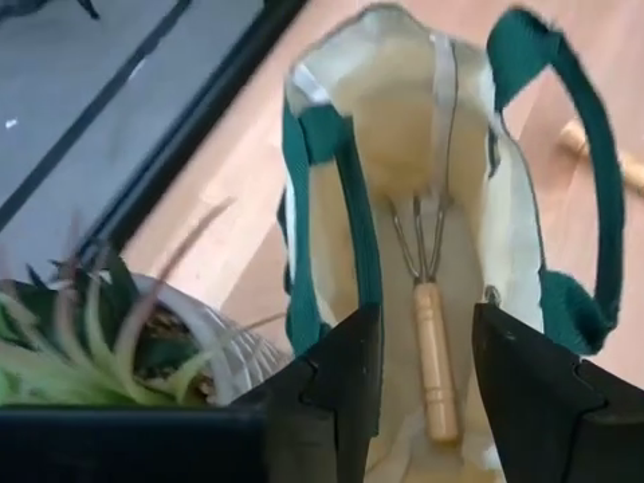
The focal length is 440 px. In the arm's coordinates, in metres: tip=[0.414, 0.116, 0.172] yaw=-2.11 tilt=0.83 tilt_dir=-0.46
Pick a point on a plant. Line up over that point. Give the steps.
Plant: pixel (86, 334)
Spot straight below the gripper: (428, 408)
Gap right in the image ≈ -0.107 m
Gap up in the image ≈ 0.004 m
Image right, in the arm's axes = (cos(yaw), sin(yaw)) = (cos(-2.11), sin(-2.11)) = (-0.513, -0.858)
Image up, in the arm's axes = (-sin(yaw), cos(yaw)) = (0.858, -0.513)
Move = gap right × image right + gap up × image up = -0.107 × (-0.513, -0.858) + 0.004 × (0.858, -0.513) = (0.058, 0.090) m
New position = tip + move = (0.414, 0.116) + (0.058, 0.090) = (0.472, 0.206) m
Distance to move = √(0.058² + 0.090²) = 0.107 m
Lined up before moving (within 0.02 m)? 0.107 ≥ 0.02, so no
